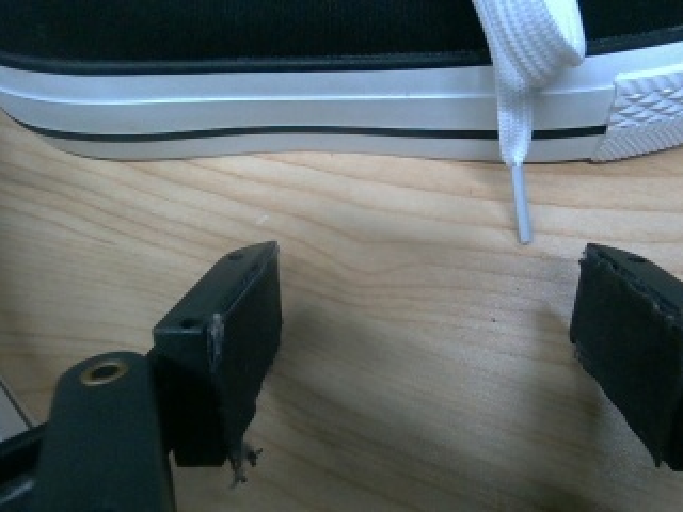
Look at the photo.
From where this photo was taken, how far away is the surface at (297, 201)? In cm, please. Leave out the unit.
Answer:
12.8
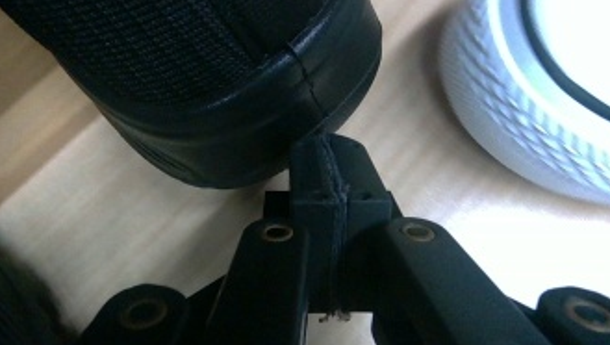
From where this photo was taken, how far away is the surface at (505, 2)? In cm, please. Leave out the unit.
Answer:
10.4
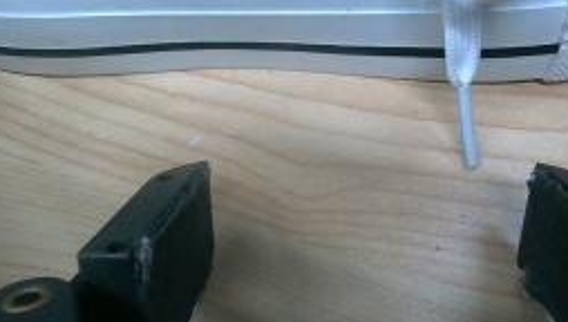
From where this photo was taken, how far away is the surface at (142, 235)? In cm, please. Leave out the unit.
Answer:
6.8
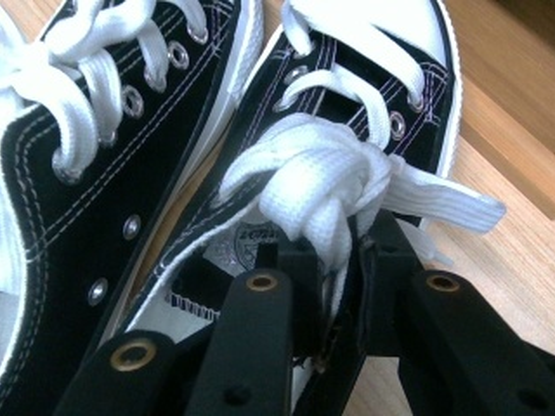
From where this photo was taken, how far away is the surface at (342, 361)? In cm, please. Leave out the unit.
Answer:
8.8
